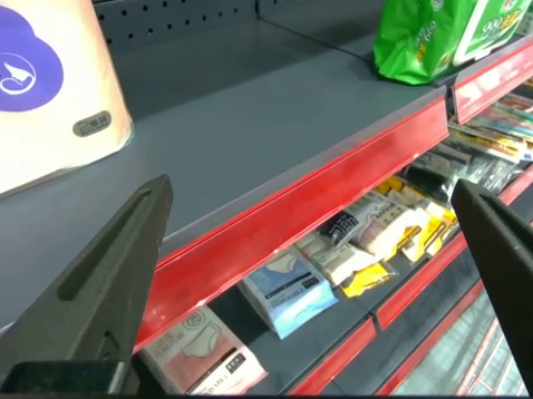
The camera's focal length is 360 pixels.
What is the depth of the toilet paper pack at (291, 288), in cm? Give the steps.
True size: about 12.5 cm
Opposite edges: (257, 312), (317, 271)
Size in pixels = sqrt((317 - 257)^2 + (312 - 271)^2) = 73 px
Distance = focal length * true size / size in pixels = 360 * 12.5 / 73 = 61.6 cm
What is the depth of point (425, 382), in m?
1.002
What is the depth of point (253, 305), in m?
0.621
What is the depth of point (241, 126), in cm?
30.1
